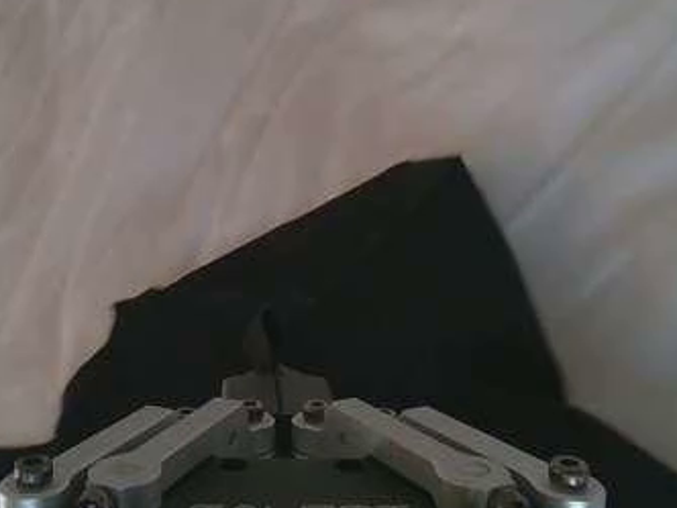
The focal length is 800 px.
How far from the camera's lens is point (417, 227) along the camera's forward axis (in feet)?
1.12

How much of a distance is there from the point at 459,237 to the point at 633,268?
0.220ft

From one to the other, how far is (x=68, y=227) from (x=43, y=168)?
10.7 cm

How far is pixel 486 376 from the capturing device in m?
0.30

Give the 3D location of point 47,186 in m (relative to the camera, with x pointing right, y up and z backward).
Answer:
(-0.230, 0.053, -0.610)

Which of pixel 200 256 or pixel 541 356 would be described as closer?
pixel 541 356

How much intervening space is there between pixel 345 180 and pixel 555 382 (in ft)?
0.52

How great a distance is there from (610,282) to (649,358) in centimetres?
3.1

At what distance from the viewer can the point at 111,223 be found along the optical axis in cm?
51.8

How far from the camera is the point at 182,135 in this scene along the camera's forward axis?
1.719ft

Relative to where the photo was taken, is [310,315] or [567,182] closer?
[567,182]

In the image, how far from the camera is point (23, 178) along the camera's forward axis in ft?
2.12

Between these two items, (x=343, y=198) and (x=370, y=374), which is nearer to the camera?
(x=370, y=374)

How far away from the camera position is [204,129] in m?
0.51

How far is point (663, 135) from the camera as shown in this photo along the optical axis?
303 millimetres

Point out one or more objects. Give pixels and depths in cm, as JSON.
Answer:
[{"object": "black fabric", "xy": [406, 302], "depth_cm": 32.7}]

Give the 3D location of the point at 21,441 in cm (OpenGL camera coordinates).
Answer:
(-18.4, -11.0, -45.1)

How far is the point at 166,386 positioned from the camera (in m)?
0.38
